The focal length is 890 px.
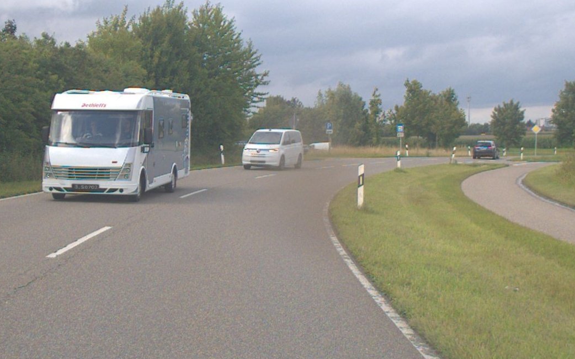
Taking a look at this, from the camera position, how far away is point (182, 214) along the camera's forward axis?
17.9m

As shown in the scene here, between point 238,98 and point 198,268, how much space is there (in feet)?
149

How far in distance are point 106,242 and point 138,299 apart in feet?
14.8

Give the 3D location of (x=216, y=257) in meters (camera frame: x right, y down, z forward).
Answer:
(-0.93, 0.97, 11.59)

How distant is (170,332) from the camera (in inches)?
277

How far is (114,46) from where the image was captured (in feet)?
147

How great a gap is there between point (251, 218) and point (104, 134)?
7093 mm

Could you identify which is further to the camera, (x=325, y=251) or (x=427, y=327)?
(x=325, y=251)

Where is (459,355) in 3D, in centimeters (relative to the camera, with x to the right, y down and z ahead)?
(123, 121, 660)

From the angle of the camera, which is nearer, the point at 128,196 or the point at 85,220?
the point at 85,220

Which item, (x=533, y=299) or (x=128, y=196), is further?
(x=128, y=196)

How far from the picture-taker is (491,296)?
9.23 metres

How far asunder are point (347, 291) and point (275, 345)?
2.67 meters

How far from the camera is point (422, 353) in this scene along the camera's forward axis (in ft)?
22.4

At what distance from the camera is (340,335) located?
7.28 meters

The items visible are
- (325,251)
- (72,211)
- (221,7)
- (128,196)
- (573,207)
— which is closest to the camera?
(325,251)

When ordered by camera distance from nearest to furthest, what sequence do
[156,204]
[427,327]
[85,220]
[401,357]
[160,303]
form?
[401,357]
[427,327]
[160,303]
[85,220]
[156,204]

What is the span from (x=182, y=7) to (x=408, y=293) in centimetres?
4489

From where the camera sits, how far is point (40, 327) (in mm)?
7044

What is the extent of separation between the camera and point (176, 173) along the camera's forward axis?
24.9 meters

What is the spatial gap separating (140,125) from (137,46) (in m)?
22.2

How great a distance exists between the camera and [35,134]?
107 feet

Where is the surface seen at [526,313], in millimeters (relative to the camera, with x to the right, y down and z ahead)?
(2163, 1160, 8410)
